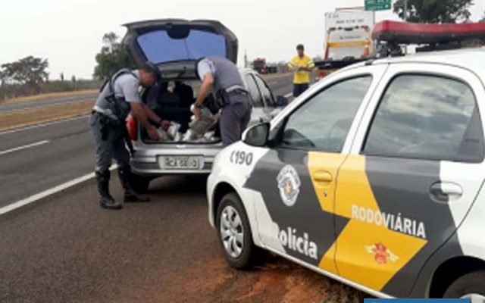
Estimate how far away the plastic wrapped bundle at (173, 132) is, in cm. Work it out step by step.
Endpoints: (174, 121), (174, 140)
Physical size ≈ 24.4 cm
Size in pixels = 140 − 121 = 19 px
Focal length ≈ 630 px
Depth = focal length × physical size ÷ size in pixels = 630 × 24.4 ÷ 19 = 809.1 cm
